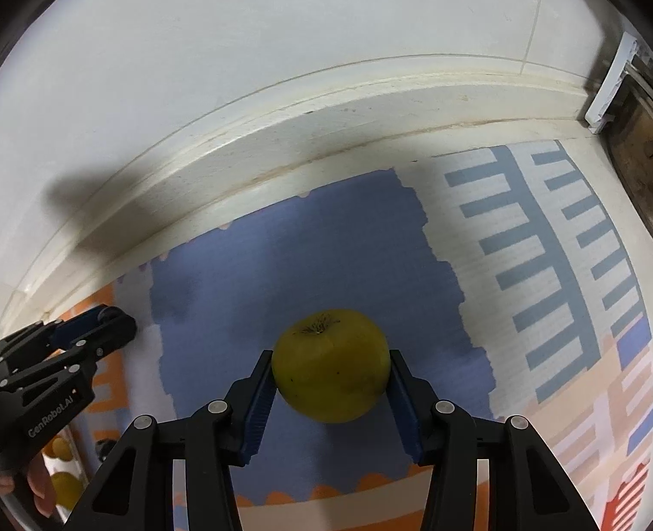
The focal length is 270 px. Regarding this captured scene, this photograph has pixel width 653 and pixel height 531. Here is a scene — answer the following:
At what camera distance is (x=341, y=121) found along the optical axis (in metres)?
0.154

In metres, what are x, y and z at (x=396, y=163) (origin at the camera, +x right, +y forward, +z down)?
(0.047, 0.165, -0.069)

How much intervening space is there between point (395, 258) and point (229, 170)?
12.1 centimetres

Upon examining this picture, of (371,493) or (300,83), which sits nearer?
(371,493)

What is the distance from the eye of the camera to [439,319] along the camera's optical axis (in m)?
0.129

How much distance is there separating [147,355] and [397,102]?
0.243 m

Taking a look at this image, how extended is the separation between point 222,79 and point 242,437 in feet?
0.557

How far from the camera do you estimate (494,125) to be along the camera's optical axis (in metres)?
0.168

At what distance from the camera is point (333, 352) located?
0.301ft

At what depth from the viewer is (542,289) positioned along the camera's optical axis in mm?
122

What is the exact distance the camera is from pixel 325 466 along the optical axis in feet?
0.362

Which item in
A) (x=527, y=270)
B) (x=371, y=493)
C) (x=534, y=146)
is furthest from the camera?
(x=534, y=146)

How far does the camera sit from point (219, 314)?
0.149 meters

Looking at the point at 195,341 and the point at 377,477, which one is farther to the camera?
the point at 195,341

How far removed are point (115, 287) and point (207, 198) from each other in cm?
11.1

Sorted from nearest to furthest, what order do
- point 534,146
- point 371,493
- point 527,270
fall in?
point 371,493
point 527,270
point 534,146

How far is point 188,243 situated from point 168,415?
0.120 meters

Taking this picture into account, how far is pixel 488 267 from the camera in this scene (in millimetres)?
133

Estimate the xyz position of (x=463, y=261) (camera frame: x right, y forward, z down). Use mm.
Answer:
(78, 137, -3)

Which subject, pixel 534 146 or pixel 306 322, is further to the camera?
pixel 534 146

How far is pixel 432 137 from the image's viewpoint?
6.70 inches

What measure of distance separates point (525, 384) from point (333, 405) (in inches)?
4.39

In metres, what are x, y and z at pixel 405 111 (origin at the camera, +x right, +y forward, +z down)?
(0.054, 0.156, -0.108)
